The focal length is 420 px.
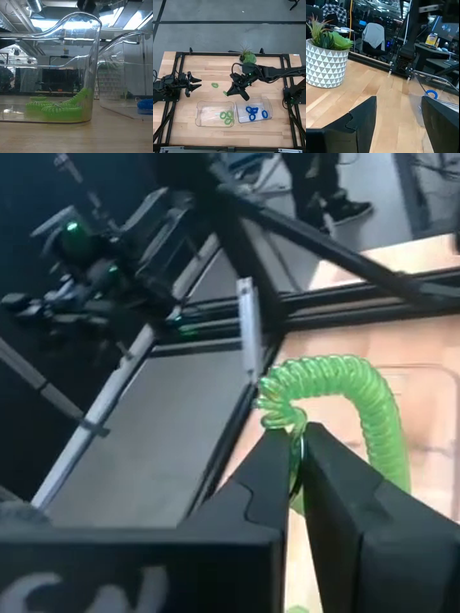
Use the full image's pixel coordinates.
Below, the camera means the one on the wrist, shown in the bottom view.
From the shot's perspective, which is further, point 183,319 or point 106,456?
point 106,456

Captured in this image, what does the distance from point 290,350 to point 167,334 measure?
26.8cm

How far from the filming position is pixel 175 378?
2.24m

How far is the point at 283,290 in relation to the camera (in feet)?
2.09

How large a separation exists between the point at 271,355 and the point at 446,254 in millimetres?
293

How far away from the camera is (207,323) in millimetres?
745

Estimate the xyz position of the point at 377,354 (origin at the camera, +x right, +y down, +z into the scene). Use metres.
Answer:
(0.189, -0.037, 0.518)

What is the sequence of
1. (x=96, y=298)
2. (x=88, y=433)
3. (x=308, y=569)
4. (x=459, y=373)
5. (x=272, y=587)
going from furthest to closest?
(x=88, y=433) → (x=96, y=298) → (x=459, y=373) → (x=308, y=569) → (x=272, y=587)

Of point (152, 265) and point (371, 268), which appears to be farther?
point (152, 265)

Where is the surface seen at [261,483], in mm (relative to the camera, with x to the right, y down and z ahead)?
(6, 17, 72)

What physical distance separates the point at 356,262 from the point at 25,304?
47.7 cm

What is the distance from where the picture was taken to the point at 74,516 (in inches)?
73.59

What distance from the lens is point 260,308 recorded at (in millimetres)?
625

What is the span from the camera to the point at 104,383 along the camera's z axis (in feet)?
7.99

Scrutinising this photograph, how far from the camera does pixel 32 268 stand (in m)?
2.21

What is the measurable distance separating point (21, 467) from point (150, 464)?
0.66m

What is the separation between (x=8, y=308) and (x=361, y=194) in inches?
99.51

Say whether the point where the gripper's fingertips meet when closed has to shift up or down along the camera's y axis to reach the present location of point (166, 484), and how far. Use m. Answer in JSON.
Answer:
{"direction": "down", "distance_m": 0.395}

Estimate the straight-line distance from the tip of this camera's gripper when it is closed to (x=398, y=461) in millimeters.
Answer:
44

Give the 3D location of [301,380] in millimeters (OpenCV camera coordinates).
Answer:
(21, -1, 118)

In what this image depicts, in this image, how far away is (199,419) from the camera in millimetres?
1889

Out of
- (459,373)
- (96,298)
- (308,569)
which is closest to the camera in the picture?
(308,569)

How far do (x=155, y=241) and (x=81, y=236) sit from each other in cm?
16.8

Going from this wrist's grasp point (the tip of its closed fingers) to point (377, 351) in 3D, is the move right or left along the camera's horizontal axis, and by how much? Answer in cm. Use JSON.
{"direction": "right", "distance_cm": 17.3}

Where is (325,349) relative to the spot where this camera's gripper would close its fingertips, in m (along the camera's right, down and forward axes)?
(0.118, -0.066, 0.469)

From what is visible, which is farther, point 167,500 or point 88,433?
point 88,433

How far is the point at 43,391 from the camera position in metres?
2.14
